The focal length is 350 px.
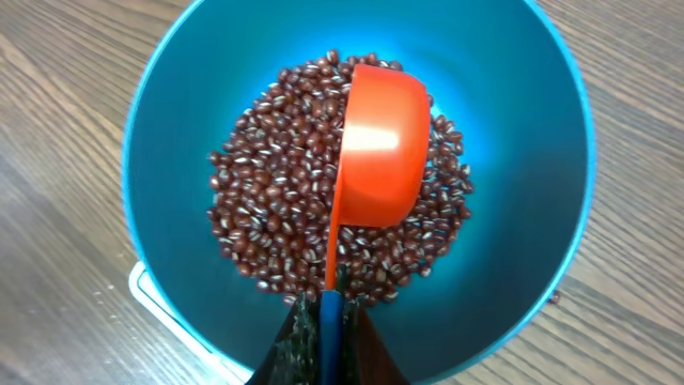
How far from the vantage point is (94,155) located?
0.251 m

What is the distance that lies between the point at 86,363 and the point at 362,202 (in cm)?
23.9

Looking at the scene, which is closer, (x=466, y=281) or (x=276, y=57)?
(x=466, y=281)

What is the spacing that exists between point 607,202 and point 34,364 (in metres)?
0.386

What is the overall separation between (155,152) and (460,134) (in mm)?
142

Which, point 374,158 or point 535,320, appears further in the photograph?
point 535,320

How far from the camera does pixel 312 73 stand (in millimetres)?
181

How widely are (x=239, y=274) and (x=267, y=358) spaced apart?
0.345 feet

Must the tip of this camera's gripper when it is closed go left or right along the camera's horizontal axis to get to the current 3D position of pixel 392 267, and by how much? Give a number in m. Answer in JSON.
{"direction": "right", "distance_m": 0.026}

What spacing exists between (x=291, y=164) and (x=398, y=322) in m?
0.087

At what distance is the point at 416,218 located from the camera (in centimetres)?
16.8

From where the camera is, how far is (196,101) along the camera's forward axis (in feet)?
0.527

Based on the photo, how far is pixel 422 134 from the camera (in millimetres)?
120

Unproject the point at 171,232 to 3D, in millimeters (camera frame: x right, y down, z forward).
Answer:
(-70, 17, 144)

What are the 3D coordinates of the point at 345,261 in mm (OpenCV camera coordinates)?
(3, 33, 162)

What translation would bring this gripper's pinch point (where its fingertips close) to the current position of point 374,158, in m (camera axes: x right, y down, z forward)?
(0.012, -0.046, 0.021)

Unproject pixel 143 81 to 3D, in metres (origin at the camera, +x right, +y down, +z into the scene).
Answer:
(-0.077, -0.043, 0.135)

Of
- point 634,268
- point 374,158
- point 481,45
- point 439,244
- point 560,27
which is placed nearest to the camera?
point 374,158

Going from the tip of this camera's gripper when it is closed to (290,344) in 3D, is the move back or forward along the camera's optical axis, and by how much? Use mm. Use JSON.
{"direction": "back", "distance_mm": 30}

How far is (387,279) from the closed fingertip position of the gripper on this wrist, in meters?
0.077

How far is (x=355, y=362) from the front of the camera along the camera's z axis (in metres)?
0.061

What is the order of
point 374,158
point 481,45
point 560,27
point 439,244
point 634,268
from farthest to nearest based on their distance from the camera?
1. point 560,27
2. point 634,268
3. point 439,244
4. point 481,45
5. point 374,158

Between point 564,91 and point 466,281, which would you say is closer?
point 564,91

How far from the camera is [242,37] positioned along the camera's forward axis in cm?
16.0

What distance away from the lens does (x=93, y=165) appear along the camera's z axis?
0.821ft

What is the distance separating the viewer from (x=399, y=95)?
0.120m
